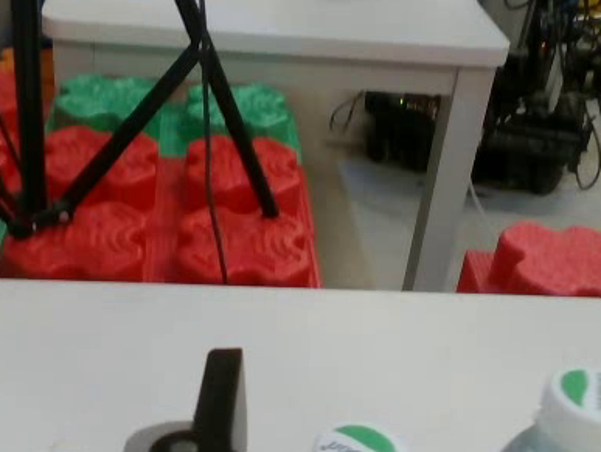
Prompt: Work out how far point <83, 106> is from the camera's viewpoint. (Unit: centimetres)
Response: 106.7 cm

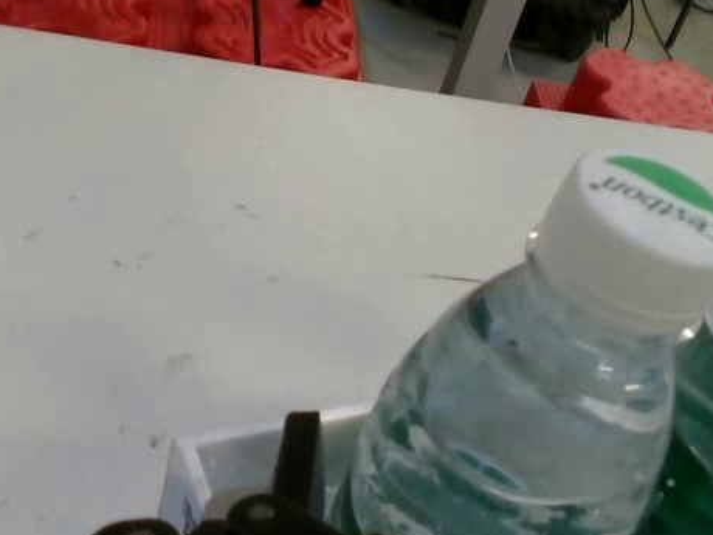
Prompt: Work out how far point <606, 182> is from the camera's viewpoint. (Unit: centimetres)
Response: 15.8 cm

